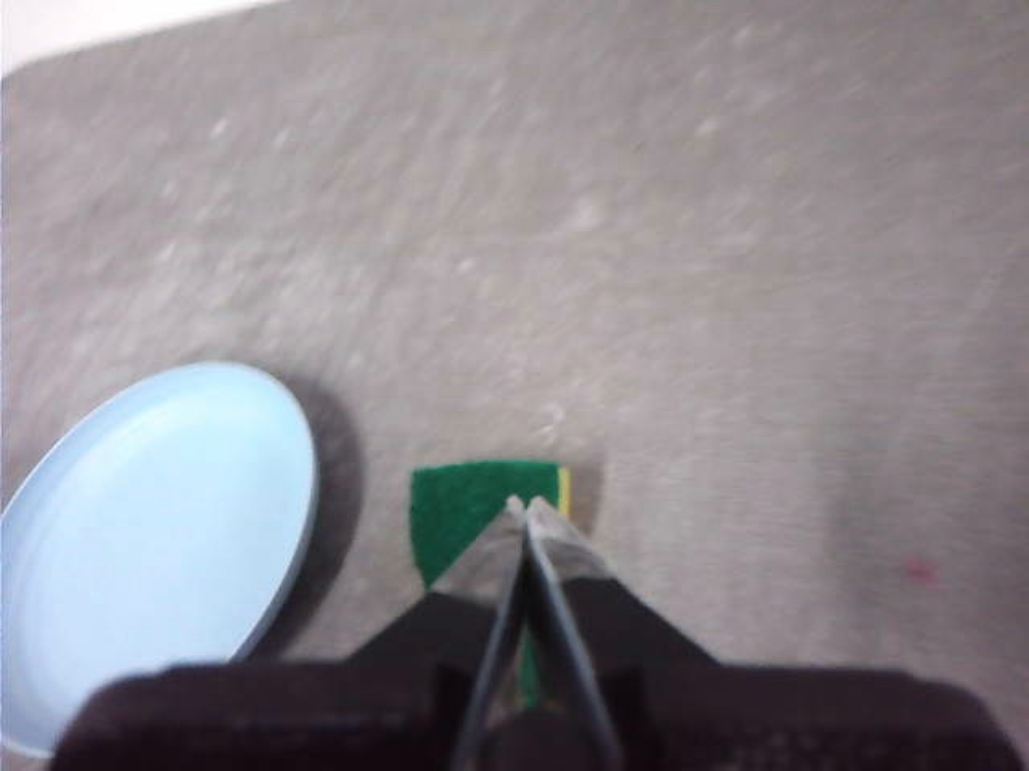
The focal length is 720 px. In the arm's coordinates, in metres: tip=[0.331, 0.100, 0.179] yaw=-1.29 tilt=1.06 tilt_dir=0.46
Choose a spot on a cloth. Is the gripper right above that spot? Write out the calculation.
Cloth: pixel (468, 506)
Spot straight below the gripper: (661, 735)
Error right in the image ≈ -0.064 m
Error up in the image ≈ 0.081 m
Image right, in the arm's axes = (cos(yaw), sin(yaw)) = (cos(-1.29), sin(-1.29)) = (0.277, -0.961)
Image up, in the arm's axes = (-sin(yaw), cos(yaw)) = (0.961, 0.277)
Move = error right × image right + error up × image up = -0.064 × (0.277, -0.961) + 0.081 × (0.961, 0.277) = (0.060, 0.084) m
Goal = tip + move = (0.331, 0.100) + (0.060, 0.084) = (0.391, 0.184) m
Length of the move = √(0.060² + 0.084²) = 0.103 m
Lined up (within 0.02 m)? 0.103 ≥ 0.02, so no
